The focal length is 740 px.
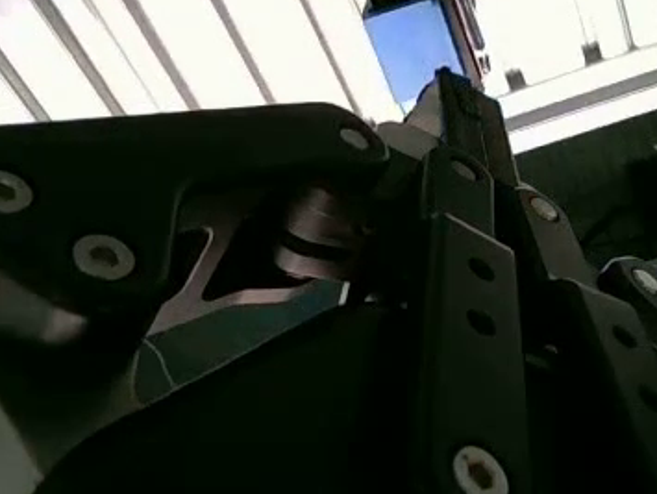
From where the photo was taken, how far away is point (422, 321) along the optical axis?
0.084 m

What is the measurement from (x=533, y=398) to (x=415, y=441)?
0.089 ft

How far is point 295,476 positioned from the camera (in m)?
0.070

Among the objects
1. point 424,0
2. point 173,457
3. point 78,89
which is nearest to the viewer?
point 173,457

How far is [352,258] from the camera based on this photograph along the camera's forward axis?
0.118 meters

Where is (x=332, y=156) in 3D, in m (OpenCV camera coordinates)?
(0.001, -0.014, 0.110)

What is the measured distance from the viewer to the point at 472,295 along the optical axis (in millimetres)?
90

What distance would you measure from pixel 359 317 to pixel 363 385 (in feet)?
0.037

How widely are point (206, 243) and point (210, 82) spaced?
287 mm

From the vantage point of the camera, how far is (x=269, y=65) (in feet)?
1.201

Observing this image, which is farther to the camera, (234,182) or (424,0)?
(424,0)

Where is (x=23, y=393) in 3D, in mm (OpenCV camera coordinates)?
(-30, 14, 77)

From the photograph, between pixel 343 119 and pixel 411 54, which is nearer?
pixel 343 119

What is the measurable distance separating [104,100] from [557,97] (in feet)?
0.768

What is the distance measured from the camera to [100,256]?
0.080m

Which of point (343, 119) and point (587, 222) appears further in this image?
point (587, 222)

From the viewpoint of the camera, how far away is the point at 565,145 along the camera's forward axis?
49.74 inches

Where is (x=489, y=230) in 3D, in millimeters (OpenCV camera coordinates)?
(25, -3, 111)

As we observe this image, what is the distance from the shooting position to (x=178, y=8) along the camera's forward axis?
351mm

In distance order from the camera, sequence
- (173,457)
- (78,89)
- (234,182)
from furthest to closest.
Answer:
(78,89) > (234,182) > (173,457)

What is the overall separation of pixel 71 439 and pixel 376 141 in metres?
0.065

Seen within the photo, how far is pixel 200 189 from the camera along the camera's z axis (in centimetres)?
9.6

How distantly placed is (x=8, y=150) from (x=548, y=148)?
1.273 m
